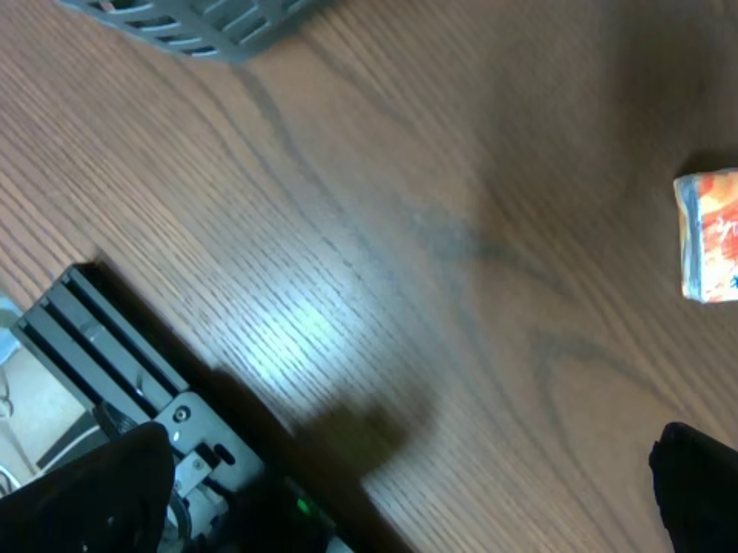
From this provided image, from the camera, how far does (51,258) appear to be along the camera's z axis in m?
0.343

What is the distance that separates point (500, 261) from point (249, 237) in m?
0.159

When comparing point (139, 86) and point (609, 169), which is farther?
point (139, 86)

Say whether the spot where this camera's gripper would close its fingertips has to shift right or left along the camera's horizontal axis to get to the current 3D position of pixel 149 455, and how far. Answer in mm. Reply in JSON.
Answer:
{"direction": "left", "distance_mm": 45}

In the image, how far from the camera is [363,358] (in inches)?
12.60

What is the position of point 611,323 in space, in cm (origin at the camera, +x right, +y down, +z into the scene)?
(15.0, 2.9, 29.8)

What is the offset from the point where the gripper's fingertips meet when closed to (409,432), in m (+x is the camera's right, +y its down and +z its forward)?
(0.020, 0.066, 0.225)

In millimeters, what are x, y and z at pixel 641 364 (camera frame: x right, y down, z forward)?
(170, 55, 297)

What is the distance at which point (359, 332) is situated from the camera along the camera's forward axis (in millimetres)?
319

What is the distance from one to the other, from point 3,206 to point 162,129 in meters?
0.119

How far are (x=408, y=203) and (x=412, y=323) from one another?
75mm

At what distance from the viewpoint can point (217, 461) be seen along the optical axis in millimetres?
306

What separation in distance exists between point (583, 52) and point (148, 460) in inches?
12.16

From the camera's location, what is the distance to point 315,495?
33.1 cm

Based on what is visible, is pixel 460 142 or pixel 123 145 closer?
pixel 460 142

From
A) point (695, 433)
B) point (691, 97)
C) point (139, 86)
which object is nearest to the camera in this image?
point (695, 433)

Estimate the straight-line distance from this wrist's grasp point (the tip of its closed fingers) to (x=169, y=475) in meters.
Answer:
0.046

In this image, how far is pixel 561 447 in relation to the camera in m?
0.308

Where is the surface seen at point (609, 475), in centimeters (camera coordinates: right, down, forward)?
(15.3, 12.7, 30.5)

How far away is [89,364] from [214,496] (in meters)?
0.114

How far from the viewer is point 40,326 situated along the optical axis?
0.329m

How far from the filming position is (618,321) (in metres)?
0.297

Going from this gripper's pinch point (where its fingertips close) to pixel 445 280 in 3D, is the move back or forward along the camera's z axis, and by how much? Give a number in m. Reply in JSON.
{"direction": "forward", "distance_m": 0.215}

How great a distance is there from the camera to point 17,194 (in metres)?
0.342

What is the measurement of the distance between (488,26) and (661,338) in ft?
0.718

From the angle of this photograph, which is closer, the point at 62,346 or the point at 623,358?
the point at 623,358

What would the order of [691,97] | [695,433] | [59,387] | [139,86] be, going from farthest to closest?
[59,387] > [139,86] > [691,97] > [695,433]
